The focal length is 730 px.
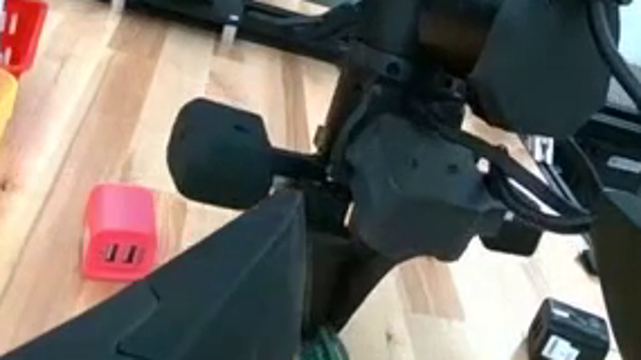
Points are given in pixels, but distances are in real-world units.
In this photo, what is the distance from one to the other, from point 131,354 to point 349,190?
276mm

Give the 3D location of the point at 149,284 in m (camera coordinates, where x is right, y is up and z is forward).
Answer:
(-0.017, -0.011, 0.079)

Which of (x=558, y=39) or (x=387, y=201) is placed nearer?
(x=558, y=39)

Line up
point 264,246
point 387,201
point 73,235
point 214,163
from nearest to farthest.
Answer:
point 264,246, point 387,201, point 214,163, point 73,235

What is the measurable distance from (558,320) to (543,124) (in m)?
0.194

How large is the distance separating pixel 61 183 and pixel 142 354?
0.411 m

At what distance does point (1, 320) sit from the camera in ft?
1.157

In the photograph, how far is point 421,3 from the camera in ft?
0.997

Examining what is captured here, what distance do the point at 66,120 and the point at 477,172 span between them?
0.311 metres

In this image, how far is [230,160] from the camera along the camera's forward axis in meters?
0.335

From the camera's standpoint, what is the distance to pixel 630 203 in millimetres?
97

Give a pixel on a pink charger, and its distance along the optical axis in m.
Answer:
(120,230), 0.381 m

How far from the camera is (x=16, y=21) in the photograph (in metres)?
0.518

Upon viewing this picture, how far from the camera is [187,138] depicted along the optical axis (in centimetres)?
33.5

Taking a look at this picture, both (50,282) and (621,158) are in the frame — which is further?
(621,158)

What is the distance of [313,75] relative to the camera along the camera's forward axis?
28.46 inches

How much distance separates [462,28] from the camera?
0.278 metres

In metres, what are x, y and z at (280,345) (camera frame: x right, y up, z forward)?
(-0.005, -0.020, 0.095)
